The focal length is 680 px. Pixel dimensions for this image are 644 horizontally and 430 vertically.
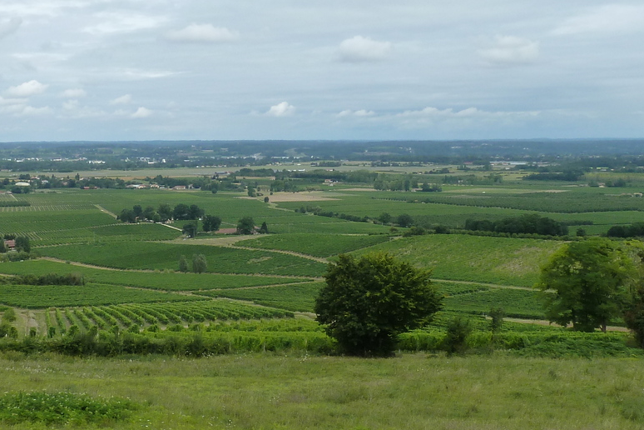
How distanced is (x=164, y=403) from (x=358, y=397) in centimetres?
612

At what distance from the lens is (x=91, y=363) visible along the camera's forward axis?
30373 millimetres

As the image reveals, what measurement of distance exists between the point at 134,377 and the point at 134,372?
7.94ft

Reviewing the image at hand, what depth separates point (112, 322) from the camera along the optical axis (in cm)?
6072

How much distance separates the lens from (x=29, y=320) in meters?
64.1

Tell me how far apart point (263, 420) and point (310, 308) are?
54260mm

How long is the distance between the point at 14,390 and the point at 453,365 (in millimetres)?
18585

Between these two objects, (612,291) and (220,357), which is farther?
(612,291)

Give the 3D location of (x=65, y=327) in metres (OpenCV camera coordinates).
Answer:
(-23.94, 10.50, 60.37)

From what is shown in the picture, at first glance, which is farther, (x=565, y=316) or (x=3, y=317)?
(x=3, y=317)

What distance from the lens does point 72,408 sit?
16637 millimetres

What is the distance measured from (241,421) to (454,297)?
198 feet

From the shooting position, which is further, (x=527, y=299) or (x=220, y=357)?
(x=527, y=299)

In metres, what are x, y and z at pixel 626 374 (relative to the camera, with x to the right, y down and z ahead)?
(10.59, 5.71, 25.66)

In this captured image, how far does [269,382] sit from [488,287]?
6144 cm

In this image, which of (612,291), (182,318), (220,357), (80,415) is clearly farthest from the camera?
(182,318)

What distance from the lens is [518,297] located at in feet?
245

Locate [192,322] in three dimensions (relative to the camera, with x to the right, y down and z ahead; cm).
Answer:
(-1203, 998, 6110)

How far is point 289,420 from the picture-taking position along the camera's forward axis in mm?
17340

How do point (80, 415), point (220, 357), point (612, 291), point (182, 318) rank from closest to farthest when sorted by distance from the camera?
point (80, 415), point (220, 357), point (612, 291), point (182, 318)

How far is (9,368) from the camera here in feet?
81.8

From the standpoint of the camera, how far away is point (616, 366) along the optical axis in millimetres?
28940

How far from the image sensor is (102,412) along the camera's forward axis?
16738mm
